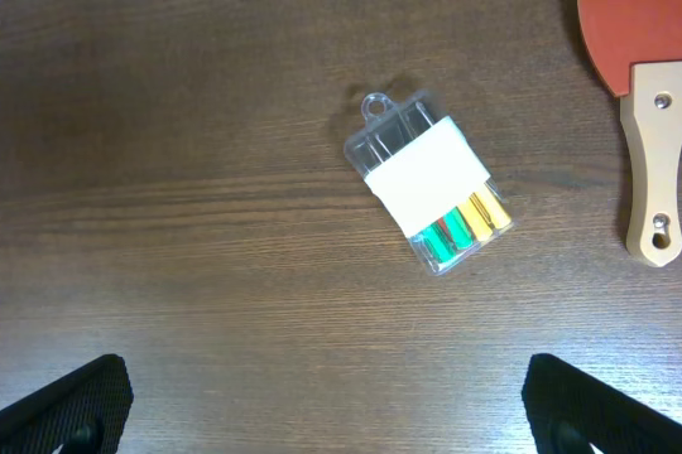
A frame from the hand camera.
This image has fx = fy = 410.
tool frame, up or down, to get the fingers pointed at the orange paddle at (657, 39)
up
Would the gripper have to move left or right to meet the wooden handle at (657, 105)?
right
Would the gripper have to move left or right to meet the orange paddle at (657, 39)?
right
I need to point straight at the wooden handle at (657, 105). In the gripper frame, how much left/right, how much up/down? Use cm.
right 21.6; up 3.3
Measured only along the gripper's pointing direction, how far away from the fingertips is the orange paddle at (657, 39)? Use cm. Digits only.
21.7
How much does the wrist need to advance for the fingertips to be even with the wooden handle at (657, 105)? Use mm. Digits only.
200
